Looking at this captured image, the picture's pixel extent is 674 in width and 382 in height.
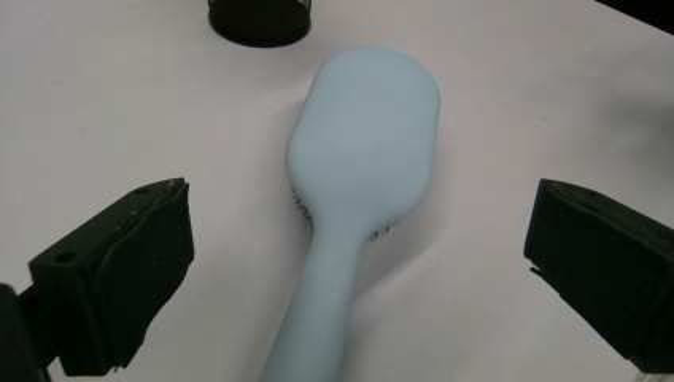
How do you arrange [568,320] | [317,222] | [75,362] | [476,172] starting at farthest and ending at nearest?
[476,172] → [568,320] → [317,222] → [75,362]

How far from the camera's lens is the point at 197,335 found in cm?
13.8

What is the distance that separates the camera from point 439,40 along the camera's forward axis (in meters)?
0.309

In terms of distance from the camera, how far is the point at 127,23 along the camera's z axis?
258mm

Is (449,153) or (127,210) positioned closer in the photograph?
(127,210)

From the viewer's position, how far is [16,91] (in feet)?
0.659

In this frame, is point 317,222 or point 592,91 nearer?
point 317,222

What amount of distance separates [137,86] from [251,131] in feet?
0.269

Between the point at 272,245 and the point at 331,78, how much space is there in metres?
0.093

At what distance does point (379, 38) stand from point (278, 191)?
184 mm

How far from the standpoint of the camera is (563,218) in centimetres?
7.7

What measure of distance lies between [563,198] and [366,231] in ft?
0.262

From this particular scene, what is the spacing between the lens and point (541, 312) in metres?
0.167

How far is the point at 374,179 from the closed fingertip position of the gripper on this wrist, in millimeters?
45

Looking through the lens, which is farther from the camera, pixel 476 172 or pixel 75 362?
pixel 476 172

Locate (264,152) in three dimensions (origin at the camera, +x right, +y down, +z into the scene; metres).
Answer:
(-0.041, -0.022, 0.202)

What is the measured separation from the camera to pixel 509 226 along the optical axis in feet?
0.644

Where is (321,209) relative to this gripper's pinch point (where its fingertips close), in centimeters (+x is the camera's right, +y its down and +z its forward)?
(-1.6, 0.1, 3.6)

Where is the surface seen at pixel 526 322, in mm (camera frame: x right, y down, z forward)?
(91, 63, 163)

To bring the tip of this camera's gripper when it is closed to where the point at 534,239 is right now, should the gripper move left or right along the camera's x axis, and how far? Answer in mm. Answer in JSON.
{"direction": "right", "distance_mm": 39}

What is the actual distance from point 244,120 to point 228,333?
127 millimetres

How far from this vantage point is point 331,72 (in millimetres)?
188

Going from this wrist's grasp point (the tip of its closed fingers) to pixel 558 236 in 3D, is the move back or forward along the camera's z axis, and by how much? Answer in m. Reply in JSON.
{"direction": "back", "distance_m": 0.034}

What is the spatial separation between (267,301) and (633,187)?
0.828 feet

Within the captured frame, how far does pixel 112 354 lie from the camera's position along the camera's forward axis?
0.206 feet

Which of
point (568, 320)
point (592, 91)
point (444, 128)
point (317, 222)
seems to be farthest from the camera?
point (592, 91)

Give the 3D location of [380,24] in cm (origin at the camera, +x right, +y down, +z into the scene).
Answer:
(4.1, -15.0, 31.1)
